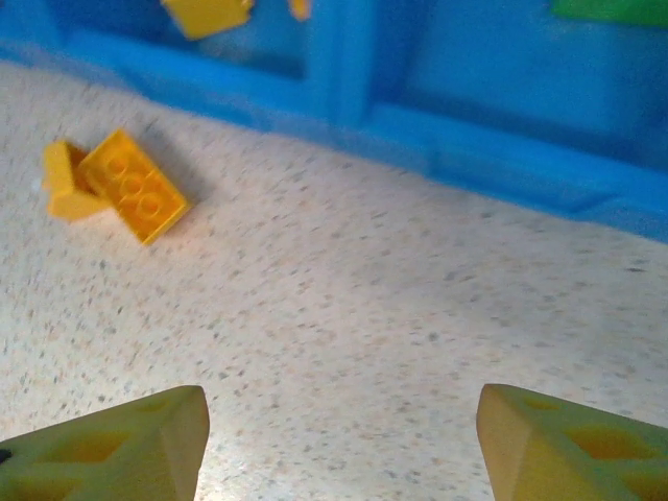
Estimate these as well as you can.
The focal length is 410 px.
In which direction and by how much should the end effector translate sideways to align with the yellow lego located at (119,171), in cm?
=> Left by 12.1 cm
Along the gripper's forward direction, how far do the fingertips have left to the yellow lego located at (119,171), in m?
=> ~0.152 m
